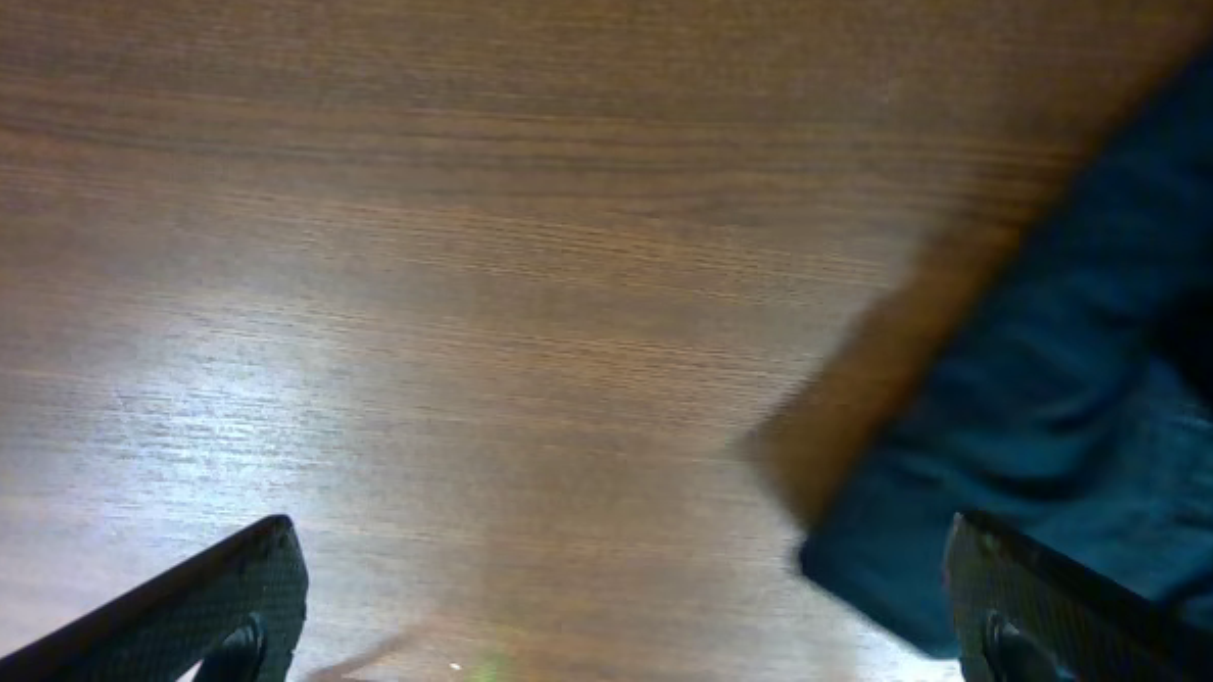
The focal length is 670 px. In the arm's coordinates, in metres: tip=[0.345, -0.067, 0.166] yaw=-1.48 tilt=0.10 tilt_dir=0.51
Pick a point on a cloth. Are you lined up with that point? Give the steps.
Cloth: pixel (1060, 433)
Going straight down, the gripper lands at: (645, 239)
Offset right in the image ≈ 0.176 m
Offset up in the image ≈ -0.076 m
Image right, in the arm's axes = (cos(yaw), sin(yaw)) = (cos(-1.48), sin(-1.48)) = (0.091, -0.996)
Image up, in the arm's axes = (-sin(yaw), cos(yaw)) = (0.996, 0.091)
Move = offset right × image right + offset up × image up = 0.176 × (0.091, -0.996) + (-0.076) × (0.996, 0.091) = (-0.060, -0.182) m
Target = tip + move = (0.345, -0.067) + (-0.060, -0.182) = (0.285, -0.249) m
Length of the move = √((-0.060)² + (-0.182)²) = 0.192 m
Lined up (within 0.02 m)? 0.192 ≥ 0.02, so no
